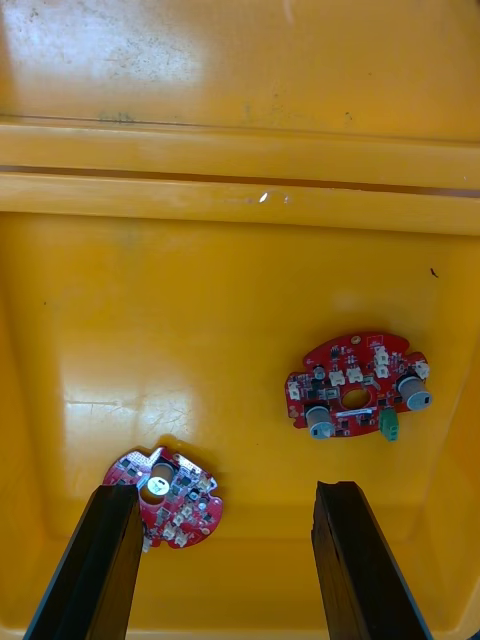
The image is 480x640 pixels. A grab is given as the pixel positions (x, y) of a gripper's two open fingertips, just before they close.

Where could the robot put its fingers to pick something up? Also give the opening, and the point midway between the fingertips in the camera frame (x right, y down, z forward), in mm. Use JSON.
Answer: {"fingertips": [[378, 435], [390, 318]], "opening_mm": 90, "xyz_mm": [101, 47, 258]}

